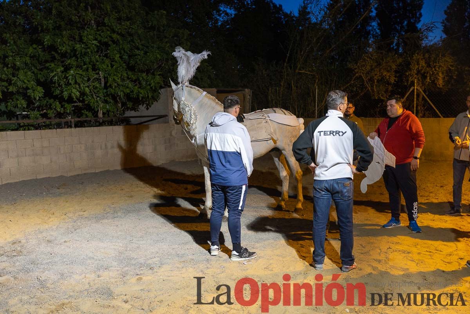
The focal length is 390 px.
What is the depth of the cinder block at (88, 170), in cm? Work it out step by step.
Opposite edges: (82, 172), (96, 171)
Real span ≈ 36.2 cm
Span in the image = √((96 − 82)² + (172 − 171)²) = 14 px
Depth = focal length × real span / span in the image = 390 × 36.2 / 14 = 1008.4 cm
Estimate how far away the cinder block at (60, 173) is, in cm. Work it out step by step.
Opposite edges: (53, 175), (68, 174)
Real span ≈ 36.2 cm
Span in the image = √((68 − 53)² + (175 − 174)²) = 15 px
Depth = focal length × real span / span in the image = 390 × 36.2 / 15 = 941.2 cm
